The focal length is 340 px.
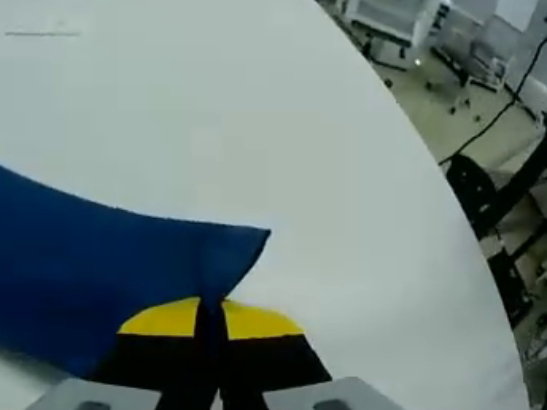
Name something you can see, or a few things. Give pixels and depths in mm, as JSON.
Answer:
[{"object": "blue sleeve", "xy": [27, 234], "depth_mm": 159}]

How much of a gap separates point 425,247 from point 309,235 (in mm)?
107

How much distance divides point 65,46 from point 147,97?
0.157 metres

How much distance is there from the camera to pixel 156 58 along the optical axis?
342 millimetres

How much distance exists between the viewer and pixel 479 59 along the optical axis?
2.362 metres

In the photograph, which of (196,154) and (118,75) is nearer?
(196,154)

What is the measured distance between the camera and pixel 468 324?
22.2 cm

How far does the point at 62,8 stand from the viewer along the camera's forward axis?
384 millimetres

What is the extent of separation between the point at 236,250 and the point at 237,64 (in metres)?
0.304

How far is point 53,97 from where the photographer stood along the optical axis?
0.256m

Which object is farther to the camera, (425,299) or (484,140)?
(484,140)

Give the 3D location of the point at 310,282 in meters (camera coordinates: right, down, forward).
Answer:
(0.025, 0.050, 0.215)

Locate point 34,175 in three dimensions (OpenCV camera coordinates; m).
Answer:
(-0.172, -0.016, 0.199)

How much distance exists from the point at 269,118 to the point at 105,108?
156mm

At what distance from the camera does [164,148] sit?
0.254 metres

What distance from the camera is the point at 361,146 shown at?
32.9 centimetres

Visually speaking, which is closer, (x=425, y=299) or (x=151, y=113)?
(x=425, y=299)

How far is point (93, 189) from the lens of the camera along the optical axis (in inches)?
8.24
